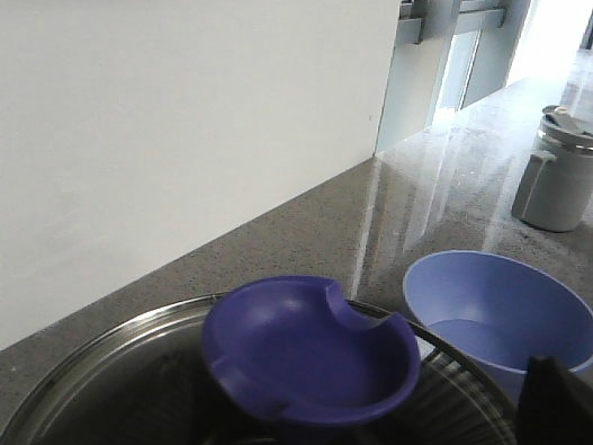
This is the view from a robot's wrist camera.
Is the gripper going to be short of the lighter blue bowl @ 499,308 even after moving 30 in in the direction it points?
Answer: no
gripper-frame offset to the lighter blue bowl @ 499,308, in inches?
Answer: The fingertips will meet the lighter blue bowl @ 499,308 after a gripper-frame move of 4.9 in right, 6.2 in down and 13.1 in forward.
